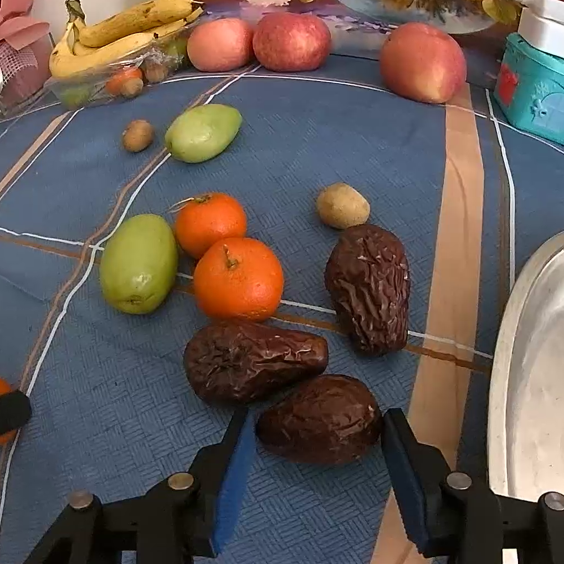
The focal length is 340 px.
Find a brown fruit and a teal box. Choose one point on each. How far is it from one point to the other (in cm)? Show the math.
Brown fruit: pixel (331, 420), depth ~ 10.7 cm
Teal box: pixel (543, 92), depth ~ 18.4 cm
Gap in the image plane ~ 29.3 cm
Depth gap = 18.4 - 10.7 = 7.7 cm
Straight-line distance = sqrt(gap in the image plane**2 + depth gap**2) = sqrt(29.3**2 + 7.7**2) = 30.3 cm
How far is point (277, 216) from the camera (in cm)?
17.8
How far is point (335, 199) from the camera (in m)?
0.159
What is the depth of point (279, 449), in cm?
11.7
